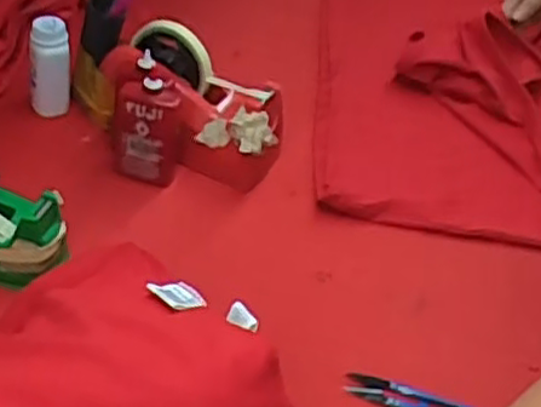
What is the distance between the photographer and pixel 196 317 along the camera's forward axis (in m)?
0.548

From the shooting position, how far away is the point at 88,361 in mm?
497

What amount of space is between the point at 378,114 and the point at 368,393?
0.396 metres

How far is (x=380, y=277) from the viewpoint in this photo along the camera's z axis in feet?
2.484

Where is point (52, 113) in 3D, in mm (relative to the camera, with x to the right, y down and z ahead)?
(-228, -95, 849)

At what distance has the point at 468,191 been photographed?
0.864 meters

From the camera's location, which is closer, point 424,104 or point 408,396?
point 408,396

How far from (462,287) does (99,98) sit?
15.87 inches

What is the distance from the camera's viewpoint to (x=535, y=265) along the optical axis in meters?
0.801

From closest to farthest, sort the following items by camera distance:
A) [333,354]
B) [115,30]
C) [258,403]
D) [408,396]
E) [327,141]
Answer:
[258,403] < [408,396] < [333,354] < [115,30] < [327,141]

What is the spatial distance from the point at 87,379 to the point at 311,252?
32.0 centimetres

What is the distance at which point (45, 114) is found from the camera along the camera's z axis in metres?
0.851

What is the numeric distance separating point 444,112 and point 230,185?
0.296m

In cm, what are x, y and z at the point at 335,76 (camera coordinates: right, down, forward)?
(7.9, -15.3, 99.3)

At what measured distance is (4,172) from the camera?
806 millimetres

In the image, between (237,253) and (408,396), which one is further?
(237,253)

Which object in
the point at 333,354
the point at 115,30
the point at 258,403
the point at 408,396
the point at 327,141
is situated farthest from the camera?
the point at 327,141

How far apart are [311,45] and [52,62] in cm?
32.4

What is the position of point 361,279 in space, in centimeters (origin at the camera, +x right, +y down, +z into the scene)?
(8.4, 7.0, 75.5)

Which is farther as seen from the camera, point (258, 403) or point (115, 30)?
point (115, 30)

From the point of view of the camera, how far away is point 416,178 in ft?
2.850

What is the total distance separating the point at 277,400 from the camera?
1.699 ft

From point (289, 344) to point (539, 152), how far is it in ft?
1.269
